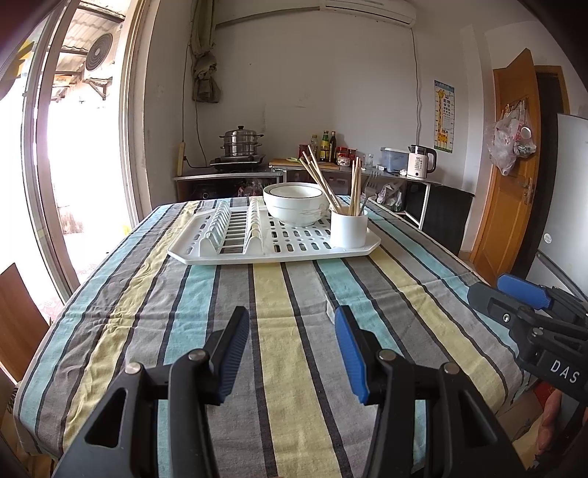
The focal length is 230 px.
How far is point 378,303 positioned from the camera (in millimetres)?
278

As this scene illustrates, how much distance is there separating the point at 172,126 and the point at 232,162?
0.500 m

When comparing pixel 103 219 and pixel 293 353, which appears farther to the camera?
pixel 103 219

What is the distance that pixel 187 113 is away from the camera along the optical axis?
128.7cm

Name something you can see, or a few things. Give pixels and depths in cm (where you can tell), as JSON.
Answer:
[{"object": "metal fork", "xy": [369, 186], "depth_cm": 174.4}, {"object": "wooden door", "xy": [518, 167]}, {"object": "white utensil cup", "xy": [348, 228], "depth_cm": 37.8}, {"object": "kettle", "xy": [421, 162], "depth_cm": 123.8}, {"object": "white dish rack tray", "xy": [206, 254], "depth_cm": 35.6}, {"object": "steamer pot", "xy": [241, 142], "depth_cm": 136.8}]

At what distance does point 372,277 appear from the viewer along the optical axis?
1.097 ft

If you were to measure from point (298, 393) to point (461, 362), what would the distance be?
18.6 cm

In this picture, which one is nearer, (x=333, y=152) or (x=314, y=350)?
(x=314, y=350)

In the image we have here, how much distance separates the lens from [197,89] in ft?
4.334

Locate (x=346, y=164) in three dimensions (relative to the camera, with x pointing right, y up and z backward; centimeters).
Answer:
(41.0, 65.3, -155.0)

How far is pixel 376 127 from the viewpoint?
5.045ft

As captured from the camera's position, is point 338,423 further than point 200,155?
No

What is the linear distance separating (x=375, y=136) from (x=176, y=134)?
1.504m

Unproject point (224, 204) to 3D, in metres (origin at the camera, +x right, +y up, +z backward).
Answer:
(-0.168, 0.123, -0.551)

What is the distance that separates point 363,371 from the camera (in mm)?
66

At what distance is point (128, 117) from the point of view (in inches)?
32.66

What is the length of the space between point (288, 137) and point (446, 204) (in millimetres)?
1461

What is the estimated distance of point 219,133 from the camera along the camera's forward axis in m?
1.600
